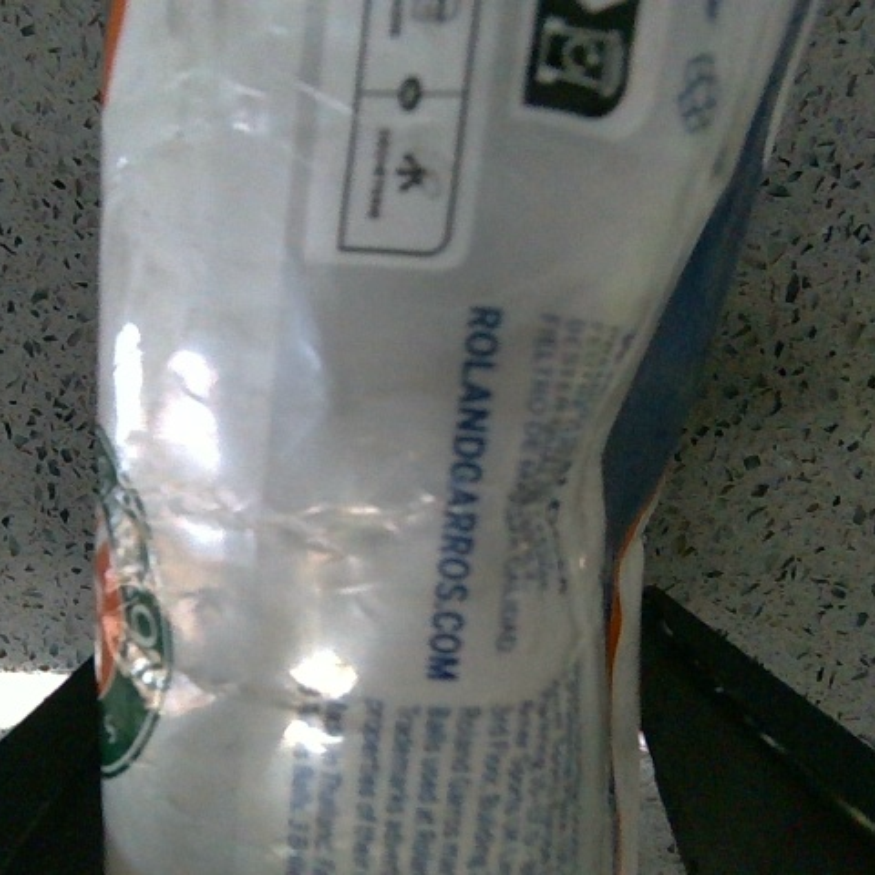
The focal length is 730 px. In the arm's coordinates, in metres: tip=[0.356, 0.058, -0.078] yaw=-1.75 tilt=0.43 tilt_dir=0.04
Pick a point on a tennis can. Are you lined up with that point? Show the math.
Tennis can: at (354, 456)
Going straight down, the gripper lands at: (393, 609)
Error right in the picture: about -0.004 m
Error up in the picture: about 0.026 m
Picture right, in the arm's axes = (cos(yaw), sin(yaw)) = (cos(-1.75), sin(-1.75)) = (-0.178, -0.984)
Picture up, in the arm's axes = (-sin(yaw), cos(yaw)) = (0.984, -0.178)
Move = error right * picture right + error up * picture up = -0.004 * (-0.178, -0.984) + 0.026 * (0.984, -0.178) = (0.026, -0.001) m
Target = tip + move = (0.356, 0.058) + (0.026, -0.001) = (0.382, 0.057) m
Distance to move = sqrt(0.026^2 + (-0.001)^2) = 0.026 m
Lined up (within 0.02 m)? 0.026 >= 0.02, so no
